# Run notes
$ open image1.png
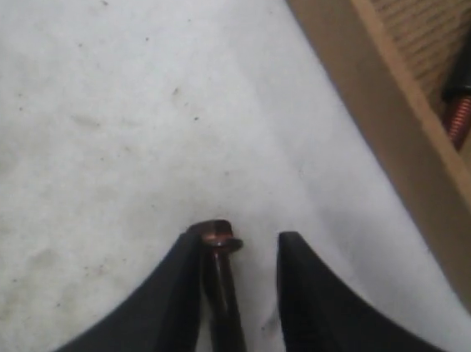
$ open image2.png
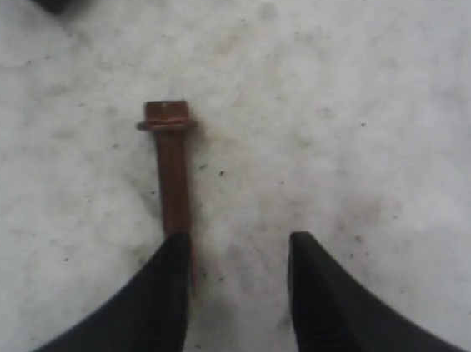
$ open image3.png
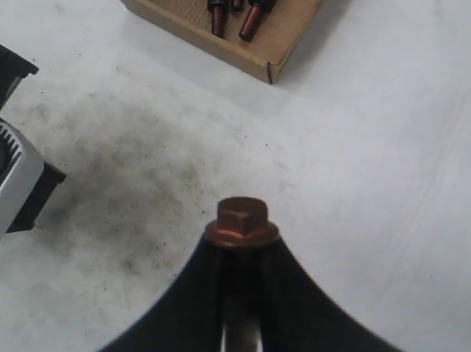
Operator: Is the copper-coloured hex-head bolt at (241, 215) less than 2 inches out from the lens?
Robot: no
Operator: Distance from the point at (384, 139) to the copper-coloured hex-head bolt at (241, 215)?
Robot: 9.6 inches
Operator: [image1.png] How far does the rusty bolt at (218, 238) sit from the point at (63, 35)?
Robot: Close to 3.3 inches.
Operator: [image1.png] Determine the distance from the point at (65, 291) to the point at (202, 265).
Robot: roughly 1.8 inches
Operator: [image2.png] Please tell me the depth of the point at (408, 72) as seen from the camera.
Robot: Its depth is about 5.8 inches.
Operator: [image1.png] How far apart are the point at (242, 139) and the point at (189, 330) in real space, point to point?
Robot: The distance is about 2.6 inches.
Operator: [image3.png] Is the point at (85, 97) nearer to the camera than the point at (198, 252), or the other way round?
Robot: the point at (198, 252)
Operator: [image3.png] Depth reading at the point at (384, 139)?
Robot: It's about 12.4 inches away.
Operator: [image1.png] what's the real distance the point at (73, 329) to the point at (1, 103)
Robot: They're about 2.9 inches apart.
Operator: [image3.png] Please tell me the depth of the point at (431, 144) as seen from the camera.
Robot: It's roughly 12.2 inches from the lens.
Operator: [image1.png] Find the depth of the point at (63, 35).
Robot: It's about 5.2 inches away.
